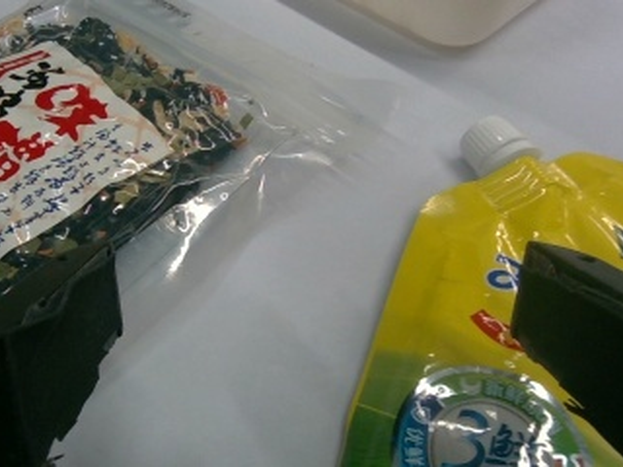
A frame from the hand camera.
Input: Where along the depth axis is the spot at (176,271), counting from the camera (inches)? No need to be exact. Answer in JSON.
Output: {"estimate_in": 6}
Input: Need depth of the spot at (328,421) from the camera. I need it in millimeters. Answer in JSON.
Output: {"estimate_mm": 120}
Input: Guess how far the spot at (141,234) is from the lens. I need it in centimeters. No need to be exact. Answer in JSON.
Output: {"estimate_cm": 15}
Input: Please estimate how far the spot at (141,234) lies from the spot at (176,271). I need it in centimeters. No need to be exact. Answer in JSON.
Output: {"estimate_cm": 2}
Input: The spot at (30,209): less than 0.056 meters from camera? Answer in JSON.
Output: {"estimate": false}
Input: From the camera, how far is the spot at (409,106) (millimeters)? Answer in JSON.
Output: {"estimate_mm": 195}
